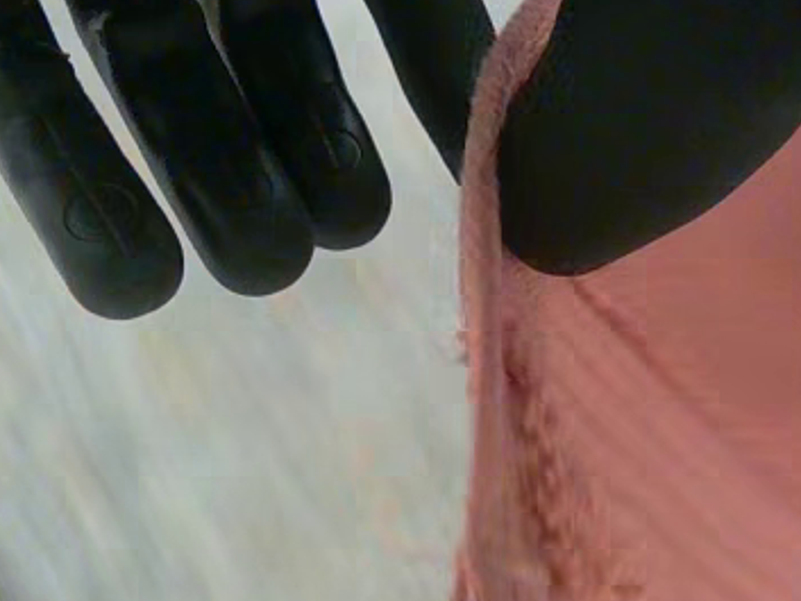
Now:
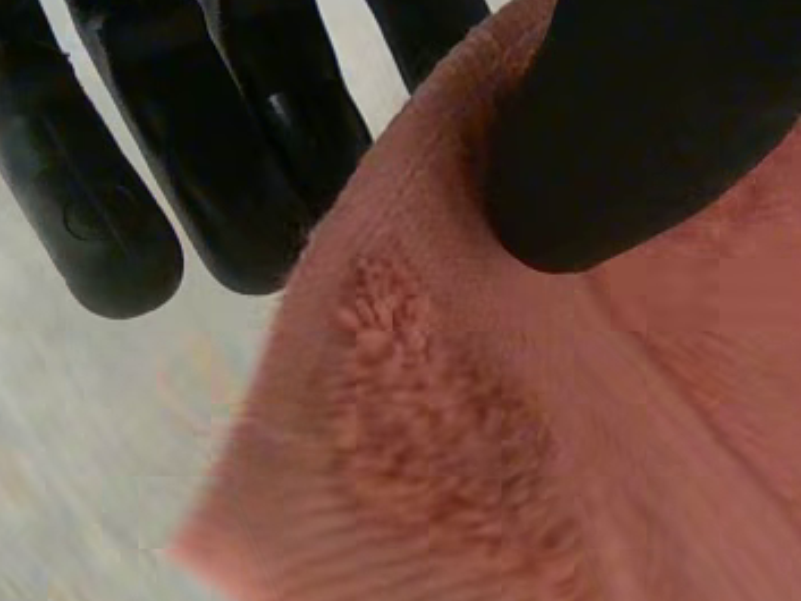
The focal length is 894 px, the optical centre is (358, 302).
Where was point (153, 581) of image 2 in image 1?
[107, 450]
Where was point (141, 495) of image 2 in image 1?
[112, 369]
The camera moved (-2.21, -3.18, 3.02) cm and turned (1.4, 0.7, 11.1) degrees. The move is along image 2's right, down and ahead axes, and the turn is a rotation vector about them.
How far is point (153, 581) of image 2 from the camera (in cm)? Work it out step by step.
Same point in image 1: (107, 450)
Lens distortion: small
Without the rotation = (107, 450) rotated by (-1.4, -0.7, -11.1) degrees = (130, 520)
Parallax in y = 520 - 581 = -61 px
Pixels from centre = 520 - 302 = 218 px
Depth = (focal length * move down - pixels from centre * move ahead) / parallax = (894 * (-3.18) - 218 * 3.02) / (-61) = (-2842.92 - 658.36) / (-61) = -3501.28 / (-61) = 57.4 cm
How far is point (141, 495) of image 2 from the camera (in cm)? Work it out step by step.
Same point in image 1: (112, 369)
Lens distortion: small
Without the rotation = (112, 369) rotated by (-1.4, -0.7, -11.1) degrees = (119, 439)
Parallax in y = 439 - 495 = -56 px
Pixels from centre = 439 - 302 = 137 px
Depth = (focal length * move down - pixels from centre * move ahead) / parallax = (894 * (-3.18) - 137 * 3.02) / (-56) = (-2842.92 - 413.74) / (-56) = -3256.66 / (-56) = 58.2 cm
